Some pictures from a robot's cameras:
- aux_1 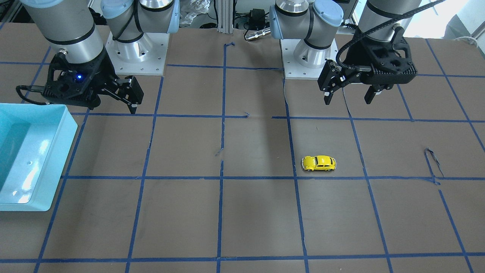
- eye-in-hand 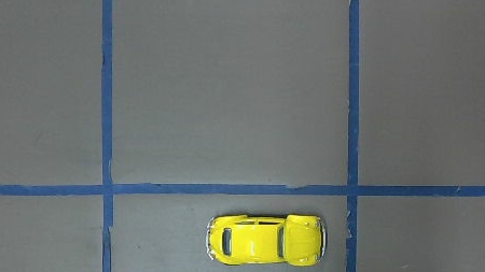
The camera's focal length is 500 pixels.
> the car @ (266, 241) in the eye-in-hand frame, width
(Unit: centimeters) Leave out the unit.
4.5
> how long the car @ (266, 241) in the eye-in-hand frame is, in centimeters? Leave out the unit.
11.5
